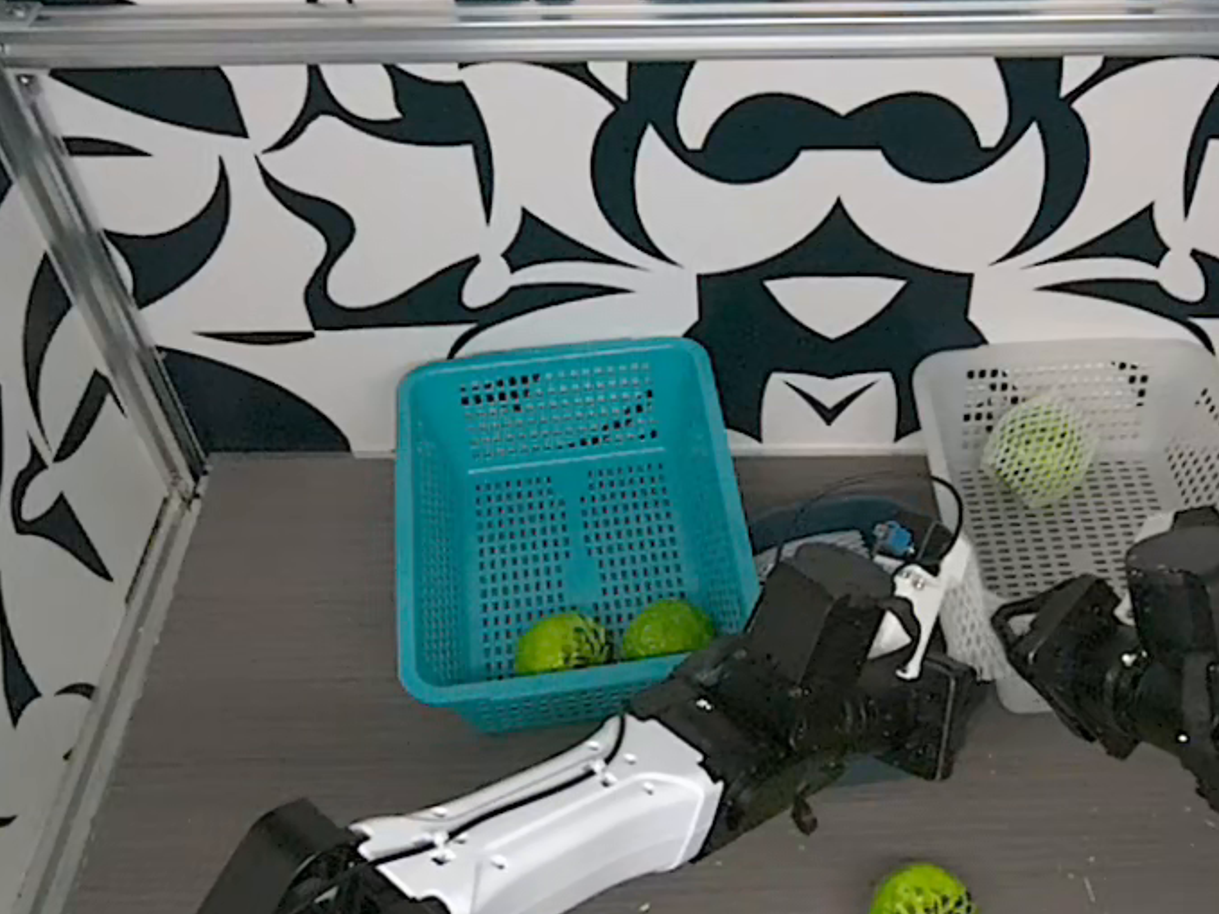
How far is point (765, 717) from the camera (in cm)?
69.6
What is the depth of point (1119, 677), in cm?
73.0
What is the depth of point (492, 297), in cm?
114.0
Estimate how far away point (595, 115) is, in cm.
101.4
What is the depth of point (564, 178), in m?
1.06
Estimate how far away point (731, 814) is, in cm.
65.5
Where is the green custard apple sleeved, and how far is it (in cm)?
(1038, 455), 113.1 cm
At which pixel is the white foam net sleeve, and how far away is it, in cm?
(1038, 449), 112.8 cm
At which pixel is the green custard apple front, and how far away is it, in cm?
(557, 643), 101.2 cm
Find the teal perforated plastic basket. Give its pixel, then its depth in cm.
(535, 483), 120.1 cm
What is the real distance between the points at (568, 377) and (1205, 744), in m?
0.70
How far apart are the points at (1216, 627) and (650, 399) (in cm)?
66.8
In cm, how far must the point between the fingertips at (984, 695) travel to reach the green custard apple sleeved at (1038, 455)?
33.0
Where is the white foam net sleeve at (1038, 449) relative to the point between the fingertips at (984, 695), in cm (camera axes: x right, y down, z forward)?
8.5, -18.5, 25.9
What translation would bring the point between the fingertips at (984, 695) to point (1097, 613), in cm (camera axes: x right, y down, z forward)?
4.8, -5.4, -10.1
